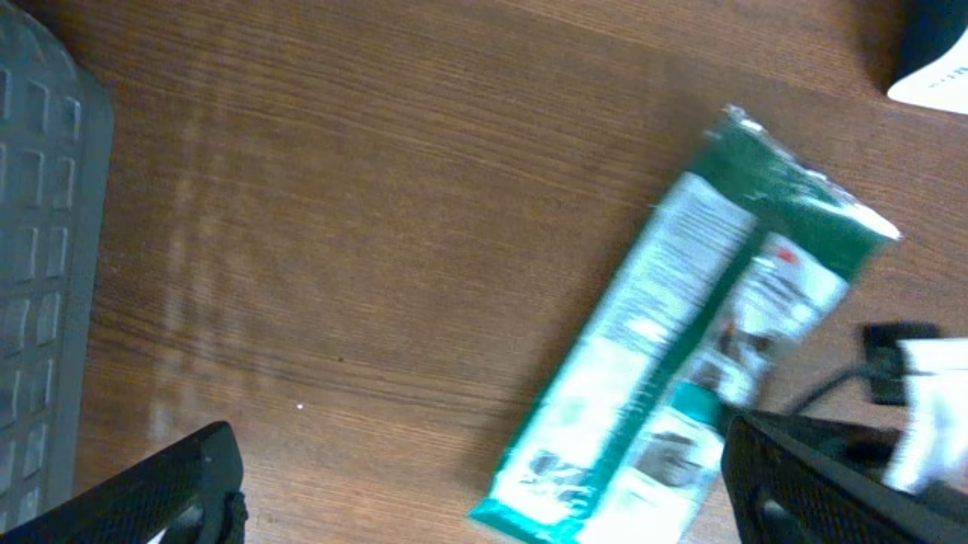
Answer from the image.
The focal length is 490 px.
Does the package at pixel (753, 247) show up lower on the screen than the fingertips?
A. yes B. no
B.
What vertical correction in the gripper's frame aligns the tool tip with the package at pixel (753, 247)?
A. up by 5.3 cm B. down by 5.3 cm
B.
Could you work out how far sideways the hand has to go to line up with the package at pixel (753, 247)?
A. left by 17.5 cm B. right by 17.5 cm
B.
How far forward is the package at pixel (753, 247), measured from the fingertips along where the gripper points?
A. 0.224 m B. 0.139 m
A.
